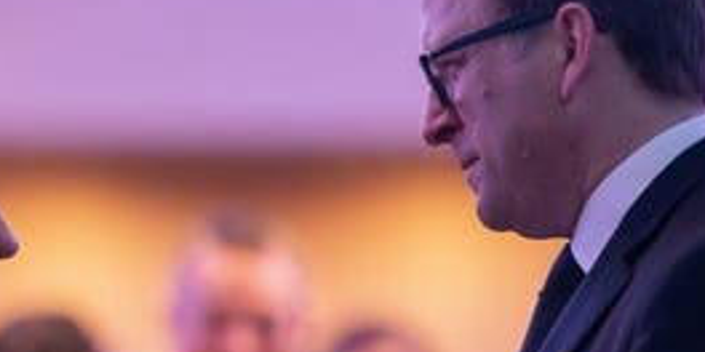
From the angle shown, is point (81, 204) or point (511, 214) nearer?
point (511, 214)

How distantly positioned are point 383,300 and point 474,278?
19.1 inches

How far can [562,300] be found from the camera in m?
2.92

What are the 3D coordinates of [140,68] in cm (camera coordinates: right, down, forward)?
(-100, -51, 1250)

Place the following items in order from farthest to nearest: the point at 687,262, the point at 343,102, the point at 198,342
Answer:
the point at 343,102 > the point at 198,342 > the point at 687,262

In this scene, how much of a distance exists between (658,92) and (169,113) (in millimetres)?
9901

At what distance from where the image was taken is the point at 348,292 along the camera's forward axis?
541 inches

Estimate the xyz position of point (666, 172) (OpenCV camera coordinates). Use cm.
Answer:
(32, 0, 275)

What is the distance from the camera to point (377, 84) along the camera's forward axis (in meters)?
12.6

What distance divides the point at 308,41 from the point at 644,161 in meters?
9.83

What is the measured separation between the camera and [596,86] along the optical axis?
2.77 meters

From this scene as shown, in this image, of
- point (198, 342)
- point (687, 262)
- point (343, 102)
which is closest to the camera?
point (687, 262)

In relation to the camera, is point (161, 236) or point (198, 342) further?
point (161, 236)

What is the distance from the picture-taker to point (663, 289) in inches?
102

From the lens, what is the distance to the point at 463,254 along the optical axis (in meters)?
13.8

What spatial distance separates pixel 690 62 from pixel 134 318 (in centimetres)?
1101

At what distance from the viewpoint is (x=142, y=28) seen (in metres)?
12.4

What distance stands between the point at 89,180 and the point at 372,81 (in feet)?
5.89

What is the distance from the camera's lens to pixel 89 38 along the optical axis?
1239cm

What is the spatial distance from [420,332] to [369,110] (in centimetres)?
142

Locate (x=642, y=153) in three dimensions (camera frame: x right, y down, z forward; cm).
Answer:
(30, -2, 278)

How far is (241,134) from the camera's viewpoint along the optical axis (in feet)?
42.4

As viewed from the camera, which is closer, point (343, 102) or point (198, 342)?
point (198, 342)
